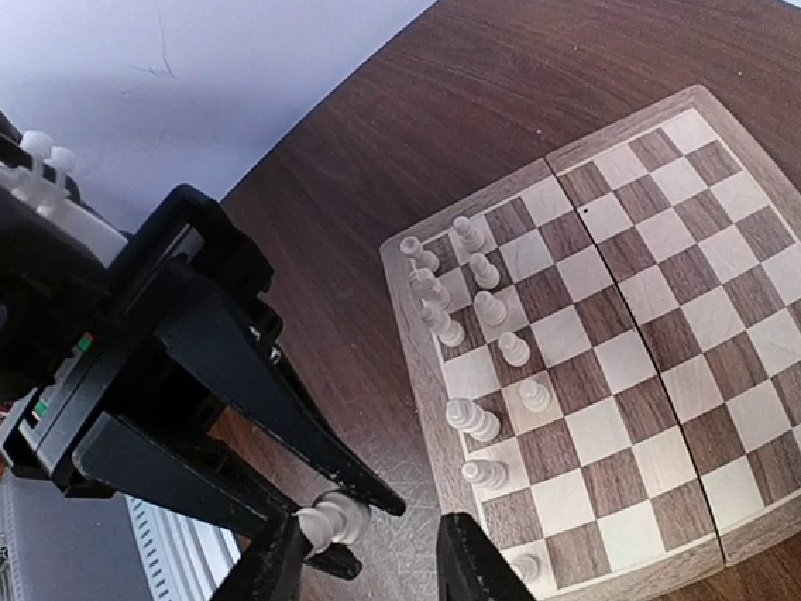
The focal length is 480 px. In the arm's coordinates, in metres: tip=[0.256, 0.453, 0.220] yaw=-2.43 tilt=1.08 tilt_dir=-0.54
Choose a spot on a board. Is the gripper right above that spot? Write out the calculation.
Board: at (622, 471)
Spot straight below the gripper: (539, 537)
Gap right in the picture ≈ 0.050 m
Gap up in the picture ≈ 0.027 m
Picture right, in the arm's axes = (cos(yaw), sin(yaw)) = (cos(-2.43), sin(-2.43)) = (-0.757, -0.653)
Picture up, in the arm's axes = (-sin(yaw), cos(yaw)) = (0.653, -0.757)
Move = gap right × picture right + gap up × picture up = 0.050 × (-0.757, -0.653) + 0.027 × (0.653, -0.757) = (-0.020, -0.053) m
Goal = tip + move = (0.256, 0.453) + (-0.020, -0.053) = (0.236, 0.400) m
Distance to move = √((-0.020)² + (-0.053)²) = 0.057 m
Lined up (within 0.02 m)? 0.057 ≥ 0.02, so no
